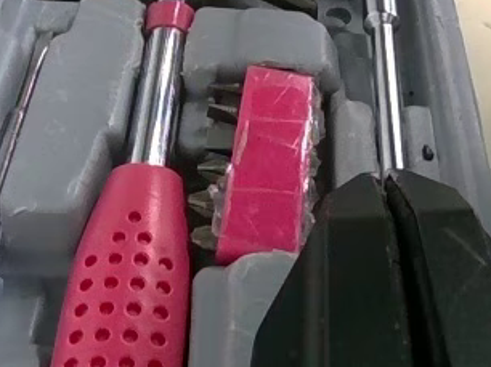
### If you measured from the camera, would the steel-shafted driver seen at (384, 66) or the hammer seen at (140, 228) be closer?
Pretty sure it's the hammer.

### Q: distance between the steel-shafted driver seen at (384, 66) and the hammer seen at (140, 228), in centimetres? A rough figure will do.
7 centimetres

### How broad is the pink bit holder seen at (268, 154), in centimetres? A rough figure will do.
Best guess: 2 centimetres.

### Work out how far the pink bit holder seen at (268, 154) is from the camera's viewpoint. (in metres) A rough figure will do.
Its depth is about 0.13 metres.

